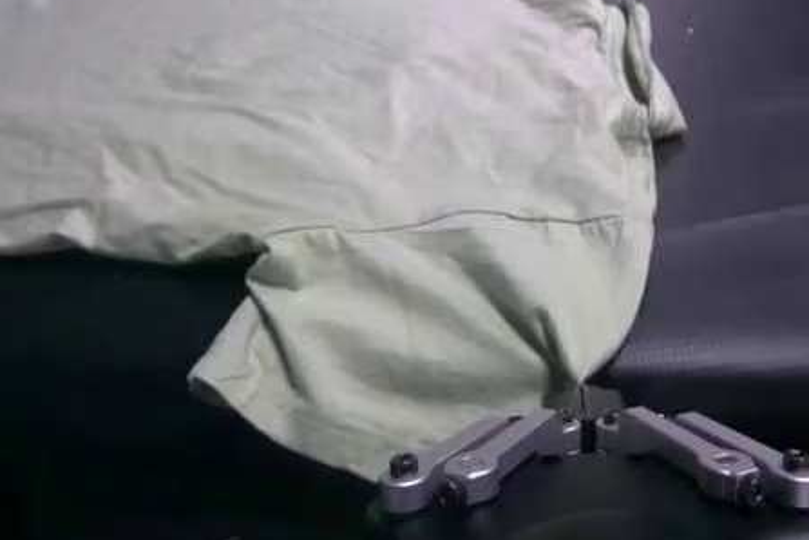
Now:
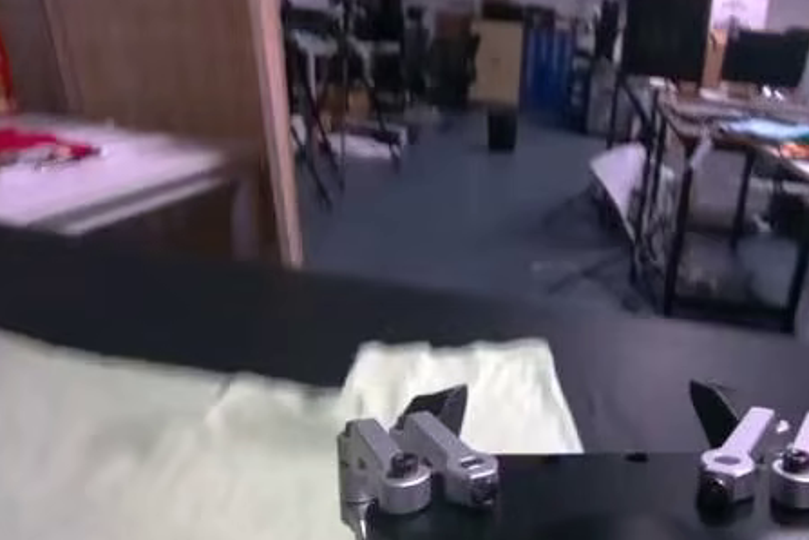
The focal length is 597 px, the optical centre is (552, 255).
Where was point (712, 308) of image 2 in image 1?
hidden
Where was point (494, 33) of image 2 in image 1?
out of view
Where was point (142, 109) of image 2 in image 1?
out of view
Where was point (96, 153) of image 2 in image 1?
out of view
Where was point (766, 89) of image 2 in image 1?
out of view
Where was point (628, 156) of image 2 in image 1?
out of view
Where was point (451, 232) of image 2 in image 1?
out of view
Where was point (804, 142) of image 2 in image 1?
out of view
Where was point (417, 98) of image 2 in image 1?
out of view
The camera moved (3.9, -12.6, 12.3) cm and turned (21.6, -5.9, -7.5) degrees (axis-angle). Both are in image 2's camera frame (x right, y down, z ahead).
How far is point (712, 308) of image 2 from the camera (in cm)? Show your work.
Same point in image 1: hidden, so can't triangulate
Depth ≈ 247.2 cm
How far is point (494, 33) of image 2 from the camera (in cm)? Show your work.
Same point in image 1: out of view, so can't triangulate
Depth ≈ 752.8 cm
